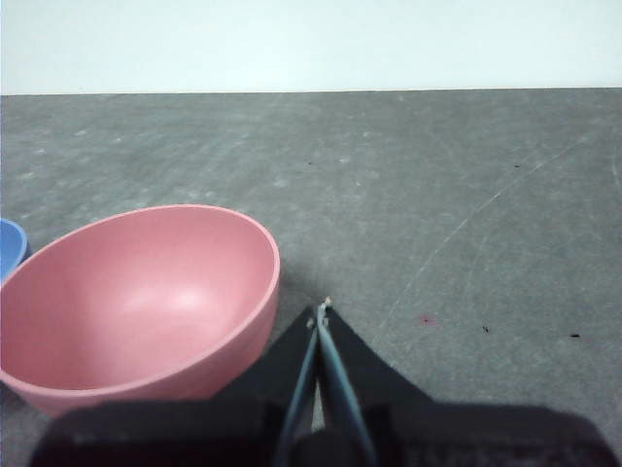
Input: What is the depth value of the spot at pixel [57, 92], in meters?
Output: Its depth is about 0.838 m.
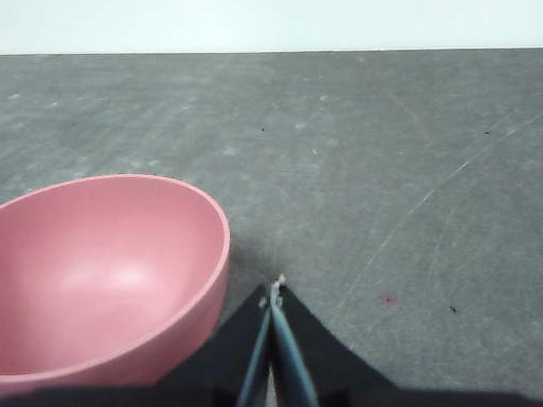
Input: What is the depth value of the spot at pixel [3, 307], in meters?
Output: Its depth is about 0.264 m.
